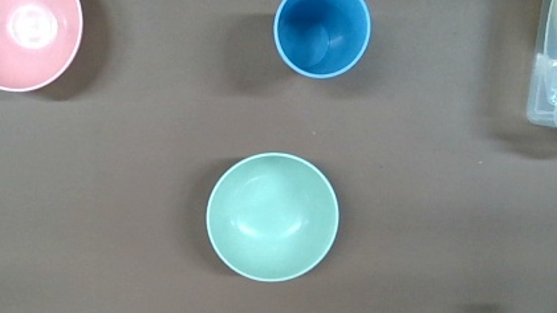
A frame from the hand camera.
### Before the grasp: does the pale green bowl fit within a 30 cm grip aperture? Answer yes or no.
Yes

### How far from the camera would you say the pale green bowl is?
57 cm

